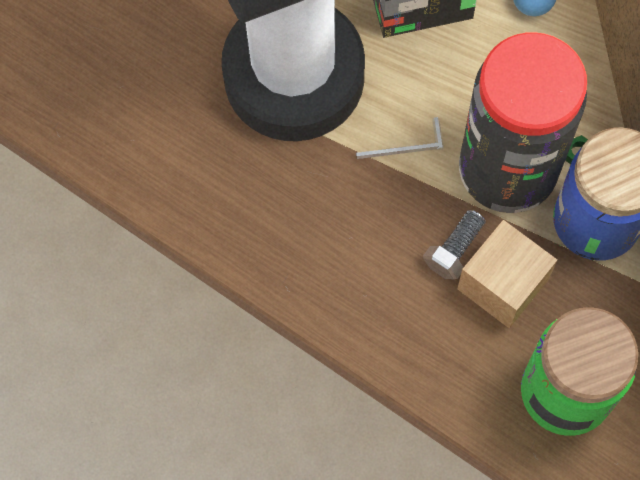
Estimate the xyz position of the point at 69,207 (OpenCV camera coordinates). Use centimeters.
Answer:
(-29.8, -3.9, 176.3)

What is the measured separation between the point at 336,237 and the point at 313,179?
0.047 meters

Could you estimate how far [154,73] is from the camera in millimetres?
1087

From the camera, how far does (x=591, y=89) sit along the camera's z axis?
107.8 centimetres

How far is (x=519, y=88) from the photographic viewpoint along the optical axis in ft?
2.997

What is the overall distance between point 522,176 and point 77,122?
32.8cm

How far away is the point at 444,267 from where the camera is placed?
39.81 inches

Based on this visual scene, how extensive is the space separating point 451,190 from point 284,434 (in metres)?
0.681

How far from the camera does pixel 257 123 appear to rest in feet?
3.445

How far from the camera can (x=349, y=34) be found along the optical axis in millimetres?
1056

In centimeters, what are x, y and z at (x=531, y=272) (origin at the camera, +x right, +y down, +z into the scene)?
(14.1, 2.2, 98.6)

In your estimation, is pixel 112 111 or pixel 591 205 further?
pixel 112 111

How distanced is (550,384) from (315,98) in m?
0.268

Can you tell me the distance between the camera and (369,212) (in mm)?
1050

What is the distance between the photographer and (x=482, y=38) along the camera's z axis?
1092mm

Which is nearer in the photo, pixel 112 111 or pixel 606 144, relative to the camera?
pixel 606 144

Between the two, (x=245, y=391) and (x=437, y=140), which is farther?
(x=245, y=391)
